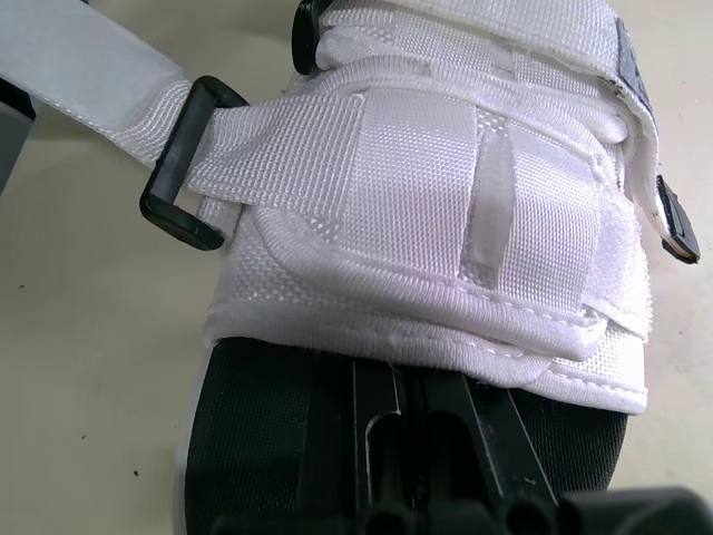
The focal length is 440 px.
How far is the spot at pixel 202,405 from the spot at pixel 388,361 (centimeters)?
About 3.1 centimeters, straight-line.
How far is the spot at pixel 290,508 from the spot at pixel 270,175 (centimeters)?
About 4.9 centimeters, straight-line.
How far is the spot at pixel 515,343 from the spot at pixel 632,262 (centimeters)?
About 3.2 centimeters, straight-line.
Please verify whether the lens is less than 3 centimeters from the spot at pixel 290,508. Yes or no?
No
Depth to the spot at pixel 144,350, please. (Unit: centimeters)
Close to 13.0 centimeters.
